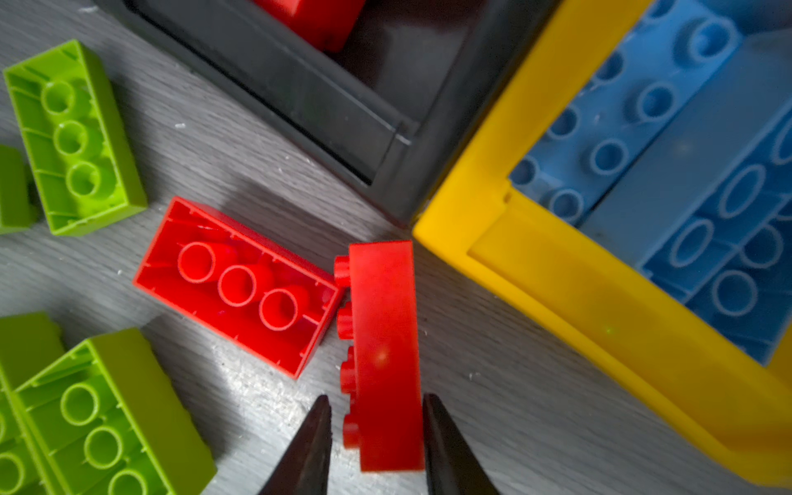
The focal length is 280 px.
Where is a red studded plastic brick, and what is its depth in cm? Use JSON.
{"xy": [215, 270], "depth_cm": 9.6}
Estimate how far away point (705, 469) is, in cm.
10.8
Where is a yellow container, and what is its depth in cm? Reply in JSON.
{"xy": [595, 308], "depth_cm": 7.2}
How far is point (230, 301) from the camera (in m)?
0.09
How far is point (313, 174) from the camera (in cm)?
11.6
